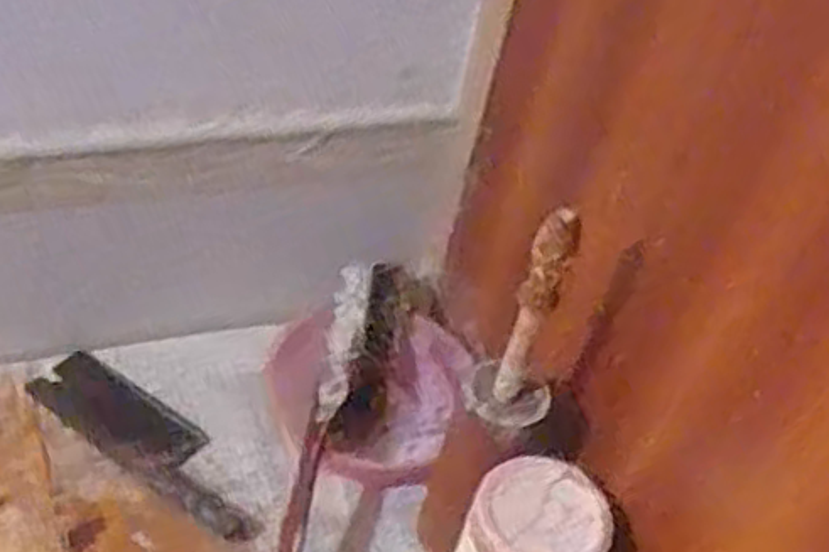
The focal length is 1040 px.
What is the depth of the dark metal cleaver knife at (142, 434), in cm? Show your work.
Edges: (34, 377), (258, 530)
Real span parallel to the image plane ≈ 28.0 cm
Apparent span = √((258 - 34)² + (530 - 377)²) = 271 px
Distance = focal length × real span / apparent span = 1040 × 28.0 / 271 = 107.5 cm
